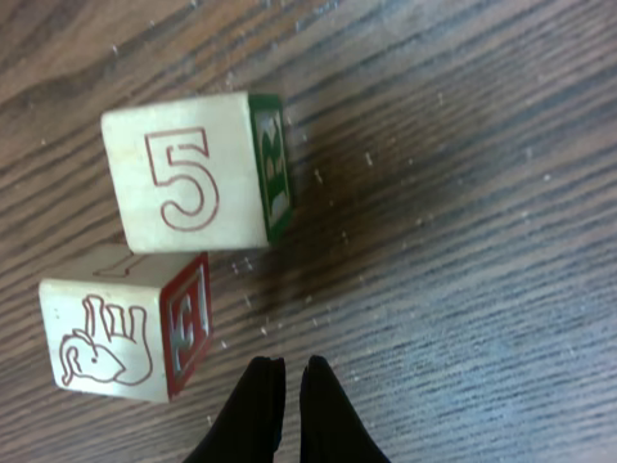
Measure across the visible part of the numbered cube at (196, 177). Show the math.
Actual size: about 2.8 cm
Edges: (189, 99), (204, 249)
Size in pixels = sqrt((204 - 189)^2 + (249 - 99)^2) = 151 px
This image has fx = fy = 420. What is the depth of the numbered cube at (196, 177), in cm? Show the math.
Distance = focal length * actual size / size in pixels = 420 * 2.8 / 151 = 7.8 cm
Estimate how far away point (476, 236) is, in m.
0.101
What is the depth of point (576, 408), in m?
0.108
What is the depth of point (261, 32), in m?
0.098
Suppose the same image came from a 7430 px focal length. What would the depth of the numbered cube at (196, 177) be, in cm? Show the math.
Distance = focal length * actual size / size in pixels = 7430 * 2.8 / 151 = 137.8 cm
